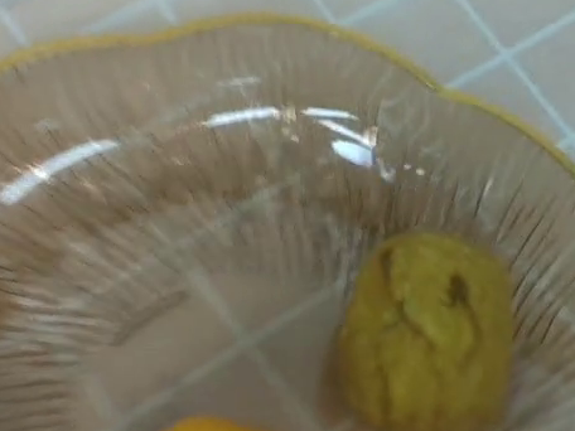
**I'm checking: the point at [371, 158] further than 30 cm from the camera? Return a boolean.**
true

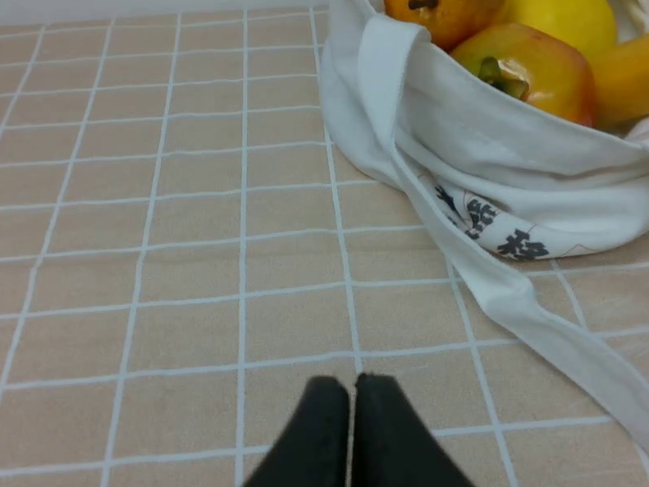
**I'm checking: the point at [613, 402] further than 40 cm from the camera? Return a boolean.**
false

